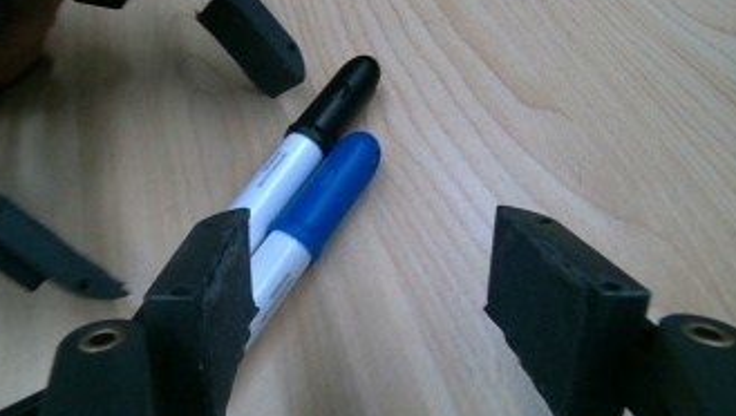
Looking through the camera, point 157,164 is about 16.6cm away.
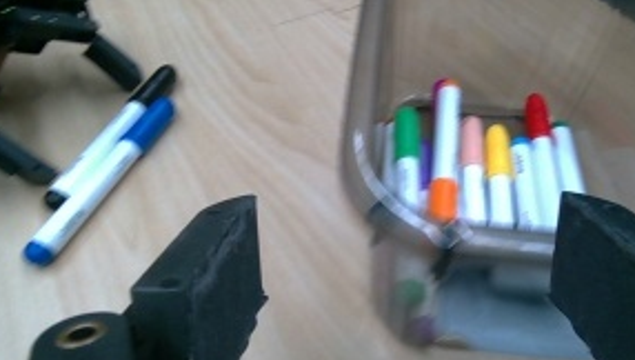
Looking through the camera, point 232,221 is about 8.9cm away.
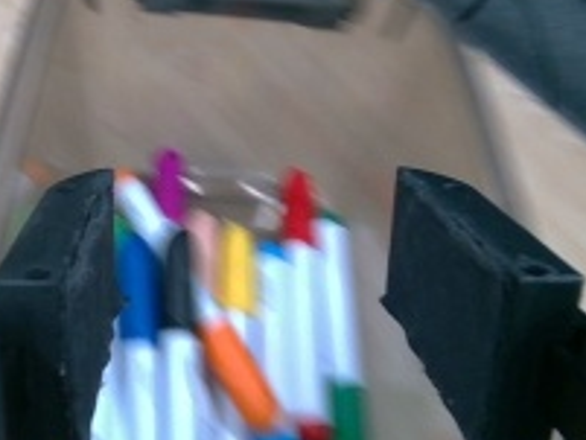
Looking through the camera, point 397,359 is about 30.4cm away.
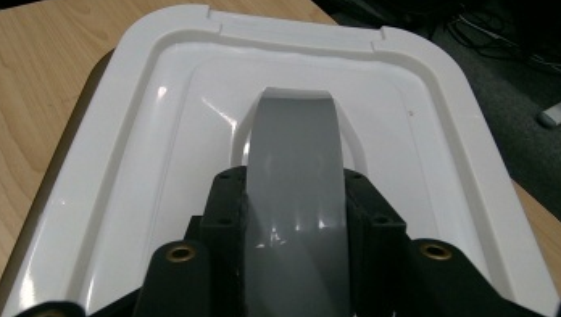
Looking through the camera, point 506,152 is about 124.8cm away.
